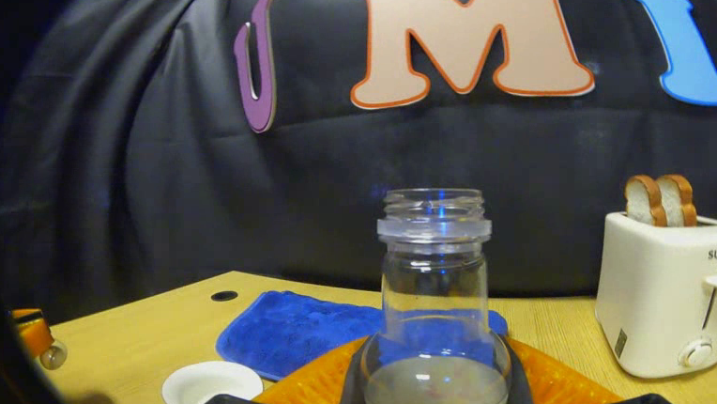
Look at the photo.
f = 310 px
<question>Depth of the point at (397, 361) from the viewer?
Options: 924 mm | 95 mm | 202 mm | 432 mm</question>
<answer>95 mm</answer>
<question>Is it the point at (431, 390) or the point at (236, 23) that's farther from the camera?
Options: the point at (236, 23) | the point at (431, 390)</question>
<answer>the point at (236, 23)</answer>
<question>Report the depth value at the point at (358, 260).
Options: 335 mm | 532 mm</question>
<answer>532 mm</answer>
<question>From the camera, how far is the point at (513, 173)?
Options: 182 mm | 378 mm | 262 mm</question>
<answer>378 mm</answer>
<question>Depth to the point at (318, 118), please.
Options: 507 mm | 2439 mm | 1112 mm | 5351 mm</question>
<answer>507 mm</answer>
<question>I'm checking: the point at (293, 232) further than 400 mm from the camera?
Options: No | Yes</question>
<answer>Yes</answer>
